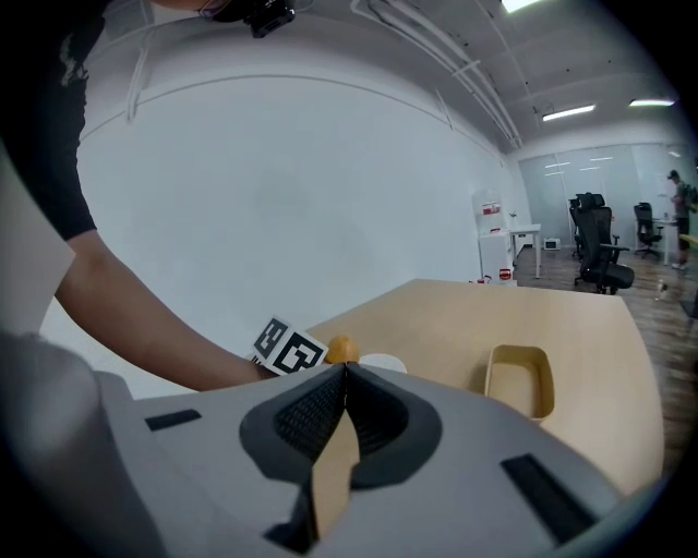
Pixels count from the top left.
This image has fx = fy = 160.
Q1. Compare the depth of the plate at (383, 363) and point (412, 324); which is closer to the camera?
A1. plate at (383, 363)

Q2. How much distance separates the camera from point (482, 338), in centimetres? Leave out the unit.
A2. 33.4

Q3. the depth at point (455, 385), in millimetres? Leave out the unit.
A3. 250

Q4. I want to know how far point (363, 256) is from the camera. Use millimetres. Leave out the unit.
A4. 786

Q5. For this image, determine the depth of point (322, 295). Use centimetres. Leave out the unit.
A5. 70.3

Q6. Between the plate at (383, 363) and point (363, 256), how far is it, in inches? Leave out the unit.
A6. 20.6

